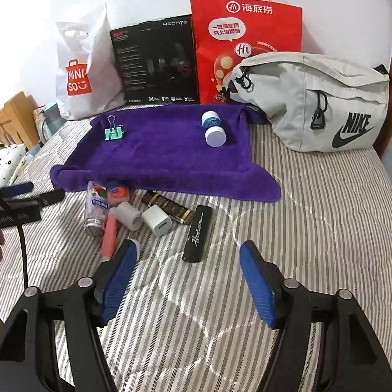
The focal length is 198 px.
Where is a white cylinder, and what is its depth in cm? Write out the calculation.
Location: (129, 214)
Edge pixels: (121, 223), (133, 206)
Size in pixels = √((133 − 121)² + (223 − 206)²) = 21 px
Real size ≈ 2.8 cm
Distance from the camera = focal length × real size ÷ size in pixels = 198 × 2.8 ÷ 21 = 26.4 cm
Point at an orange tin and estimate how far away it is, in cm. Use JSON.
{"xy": [117, 194], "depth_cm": 28.2}
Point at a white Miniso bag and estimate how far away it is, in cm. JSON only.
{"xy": [84, 76], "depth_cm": 38.7}
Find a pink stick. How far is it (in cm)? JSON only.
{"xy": [111, 234], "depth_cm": 25.0}
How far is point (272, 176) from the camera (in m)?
0.270
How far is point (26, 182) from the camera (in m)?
0.232
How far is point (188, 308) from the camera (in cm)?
19.1
